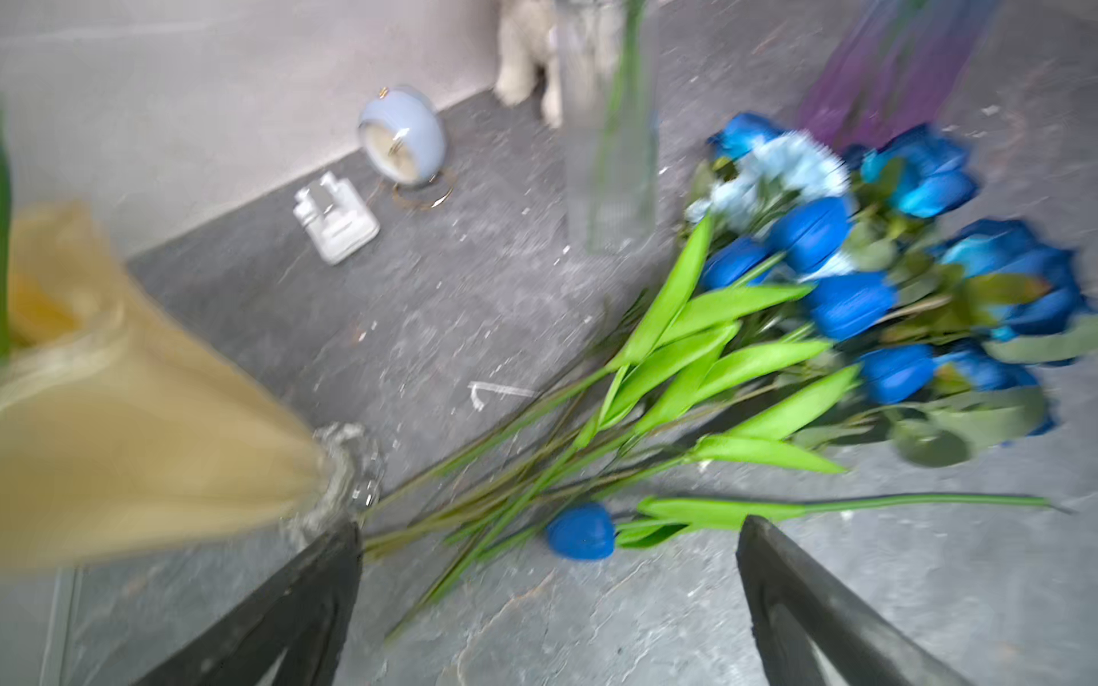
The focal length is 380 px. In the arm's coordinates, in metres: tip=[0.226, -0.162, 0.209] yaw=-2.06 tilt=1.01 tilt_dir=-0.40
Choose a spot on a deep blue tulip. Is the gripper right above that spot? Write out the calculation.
Deep blue tulip: pixel (581, 532)
Going straight down, the gripper lands at: (586, 560)
Error right in the picture: about -0.002 m
Error up in the picture: about 0.015 m
Picture right, in the arm's axes = (cos(yaw), sin(yaw)) = (cos(-2.06), sin(-2.06)) = (-0.470, -0.883)
Picture up, in the arm's axes = (-sin(yaw), cos(yaw)) = (0.883, -0.470)
Move = error right * picture right + error up * picture up = -0.002 * (-0.470, -0.883) + 0.015 * (0.883, -0.470) = (0.014, -0.005) m
Goal = tip + move = (0.226, -0.162) + (0.014, -0.005) = (0.240, -0.167) m
Length of the move = sqrt(0.014^2 + (-0.005)^2) = 0.015 m
Lined up (within 0.02 m)? 0.015 < 0.02, so yes
